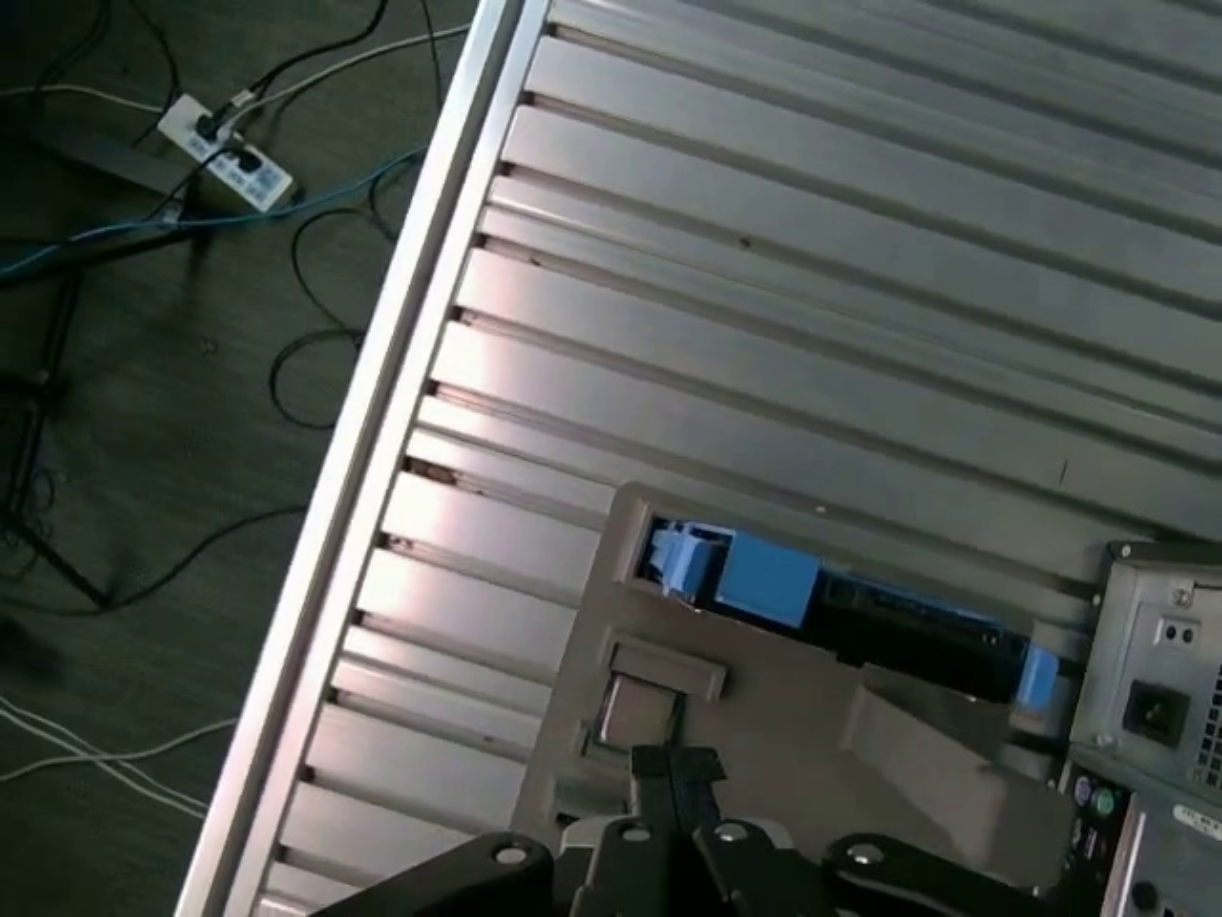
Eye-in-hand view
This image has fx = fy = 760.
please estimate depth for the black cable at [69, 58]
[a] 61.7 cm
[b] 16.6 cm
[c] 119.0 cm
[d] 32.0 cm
[c]
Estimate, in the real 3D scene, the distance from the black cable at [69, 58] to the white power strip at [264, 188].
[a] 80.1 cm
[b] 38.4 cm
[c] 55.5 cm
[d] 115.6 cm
[b]
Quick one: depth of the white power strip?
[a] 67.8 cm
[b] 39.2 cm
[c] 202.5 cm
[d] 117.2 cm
[d]
